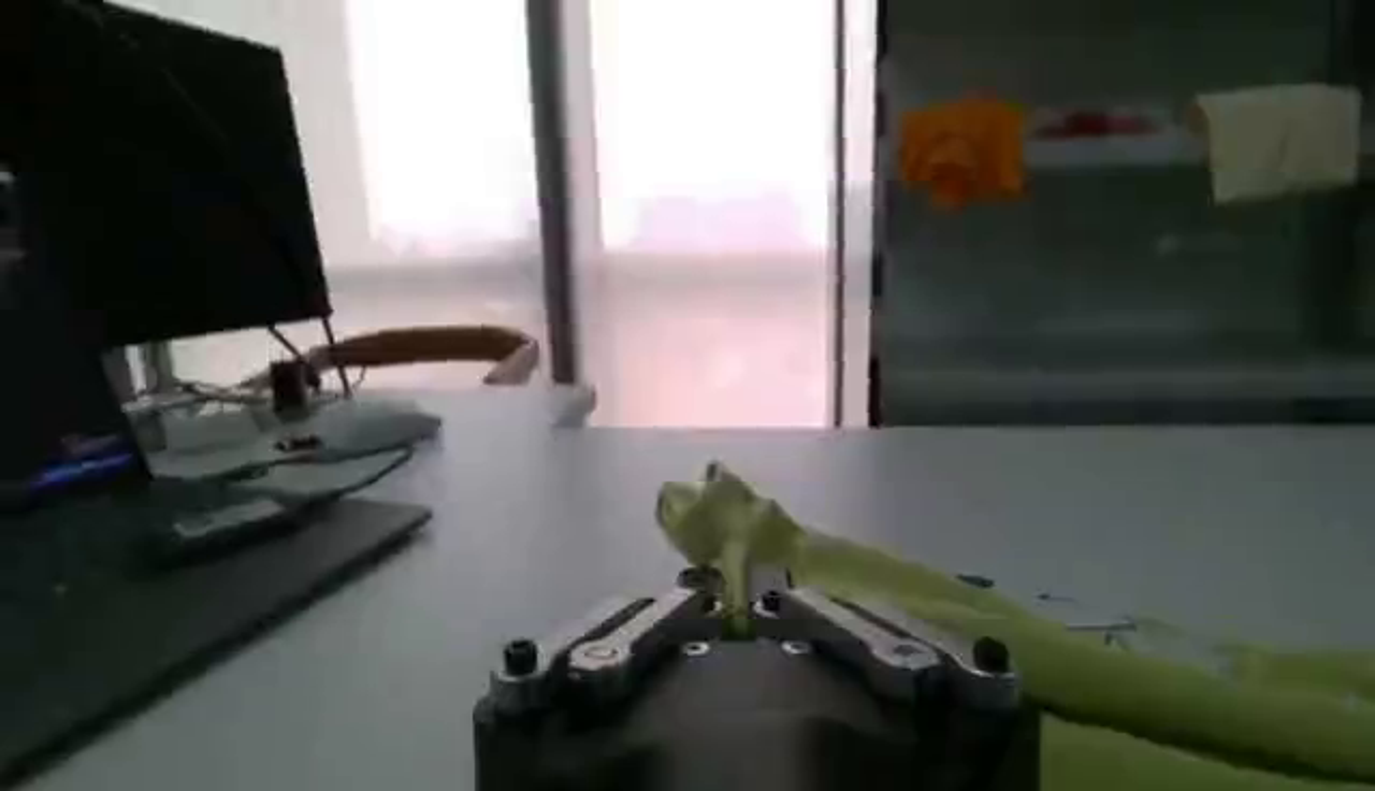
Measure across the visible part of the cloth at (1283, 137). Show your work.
True span ≈ 15.1 cm
Endpoints: (1277, 87), (1290, 192)
Span in pixels = sqrt((1290 - 1277)^2 + (192 - 87)^2) = 106 px
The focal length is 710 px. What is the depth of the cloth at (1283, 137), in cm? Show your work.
Depth = focal length * true span / span in pixels = 710 * 15.1 / 106 = 101.1 cm
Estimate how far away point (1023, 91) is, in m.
1.41
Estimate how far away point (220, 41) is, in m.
0.76
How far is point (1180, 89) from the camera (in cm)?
137.5
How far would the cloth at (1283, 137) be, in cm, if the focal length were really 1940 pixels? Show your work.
Depth = focal length * true span / span in pixels = 1940 * 15.1 / 106 = 276.4 cm
